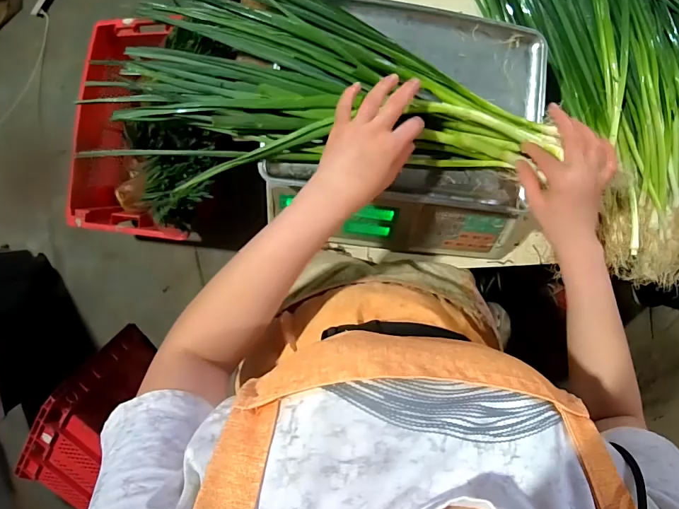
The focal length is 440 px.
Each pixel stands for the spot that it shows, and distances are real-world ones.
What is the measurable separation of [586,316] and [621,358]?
65 millimetres

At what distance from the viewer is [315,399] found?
0.783 ft

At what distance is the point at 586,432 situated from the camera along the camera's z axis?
0.231 meters

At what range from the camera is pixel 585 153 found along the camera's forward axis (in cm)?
38.5

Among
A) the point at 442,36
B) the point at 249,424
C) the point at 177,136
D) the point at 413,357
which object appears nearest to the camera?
the point at 249,424

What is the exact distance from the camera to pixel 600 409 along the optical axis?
0.363m

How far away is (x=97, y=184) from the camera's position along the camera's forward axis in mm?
1233

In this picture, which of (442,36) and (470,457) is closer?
(470,457)

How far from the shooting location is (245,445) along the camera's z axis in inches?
8.76

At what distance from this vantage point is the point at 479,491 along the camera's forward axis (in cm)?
21.0

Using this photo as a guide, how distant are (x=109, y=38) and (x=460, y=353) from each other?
135.4 cm

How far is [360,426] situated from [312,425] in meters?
0.026

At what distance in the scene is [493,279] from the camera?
1.403 m

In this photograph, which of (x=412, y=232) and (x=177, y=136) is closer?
(x=412, y=232)

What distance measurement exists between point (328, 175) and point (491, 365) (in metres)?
0.237

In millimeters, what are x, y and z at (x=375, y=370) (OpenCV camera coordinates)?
(20, 67, 248)

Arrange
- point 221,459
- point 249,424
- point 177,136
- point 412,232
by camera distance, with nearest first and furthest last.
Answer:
point 221,459 → point 249,424 → point 412,232 → point 177,136

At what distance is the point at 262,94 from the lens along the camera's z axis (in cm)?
46.7

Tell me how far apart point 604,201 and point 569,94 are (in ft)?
0.582

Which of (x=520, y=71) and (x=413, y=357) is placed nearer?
(x=413, y=357)

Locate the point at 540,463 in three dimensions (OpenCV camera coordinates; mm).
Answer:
(111, 124, 212)

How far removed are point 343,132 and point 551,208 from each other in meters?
0.223

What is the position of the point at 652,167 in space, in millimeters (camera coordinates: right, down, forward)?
(490, -126, 547)
